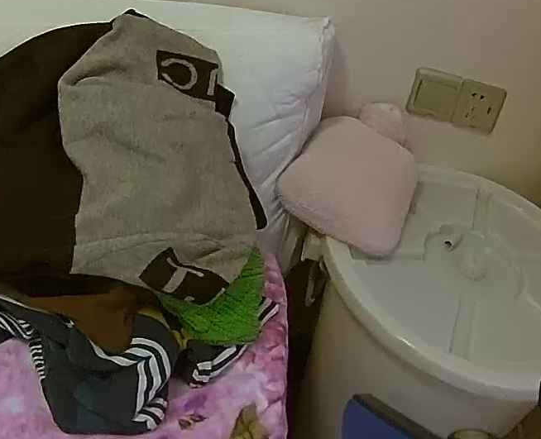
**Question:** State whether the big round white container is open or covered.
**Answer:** covered with a lid

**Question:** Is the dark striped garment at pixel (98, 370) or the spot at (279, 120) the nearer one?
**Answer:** The dark striped garment at pixel (98, 370)

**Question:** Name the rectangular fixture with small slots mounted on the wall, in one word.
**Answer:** socket

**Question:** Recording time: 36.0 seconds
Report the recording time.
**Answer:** 36.0 seconds

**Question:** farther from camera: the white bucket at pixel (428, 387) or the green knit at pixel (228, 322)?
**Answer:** The white bucket

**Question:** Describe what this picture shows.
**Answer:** Clothes are piled on a bed with pink floral bedding, beside a large round white container with a fluffy pink item resting on its edge, below a wall socket.

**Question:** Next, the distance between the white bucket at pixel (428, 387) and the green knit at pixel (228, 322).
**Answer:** 30.3 cm

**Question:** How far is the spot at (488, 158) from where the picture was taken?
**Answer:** 103.1 cm

